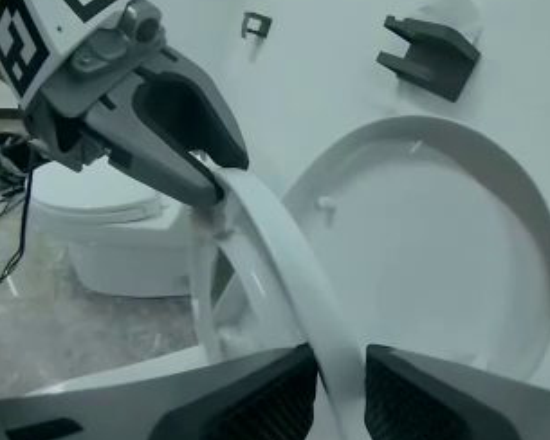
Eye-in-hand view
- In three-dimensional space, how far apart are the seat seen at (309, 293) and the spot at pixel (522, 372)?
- 19.6 cm.
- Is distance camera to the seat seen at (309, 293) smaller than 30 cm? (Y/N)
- Y.
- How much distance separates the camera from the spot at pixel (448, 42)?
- 30.8 cm.
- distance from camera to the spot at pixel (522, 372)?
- 14.2 cm.
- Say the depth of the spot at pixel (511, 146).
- 29.7 cm.
